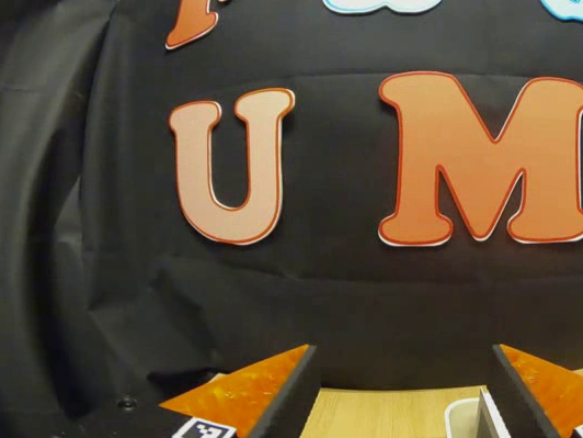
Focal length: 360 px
The nearer to the camera, of the spot at pixel (172,142) and the spot at pixel (386,225), is the spot at pixel (386,225).
The nearer to the camera, of the spot at pixel (136,167) and the spot at pixel (569,81), is the spot at pixel (569,81).
The nearer to the camera, of the spot at pixel (575,19) and the spot at pixel (204,425), is the spot at pixel (204,425).
The photo places the spot at pixel (579,102) at a depth of 16.9in.
A string stretched from the spot at pixel (575,19) to the spot at pixel (204,425) would measure 32.8in.
The distance of the spot at pixel (579,102) from the spot at pixel (569,81) is about 1.9in.
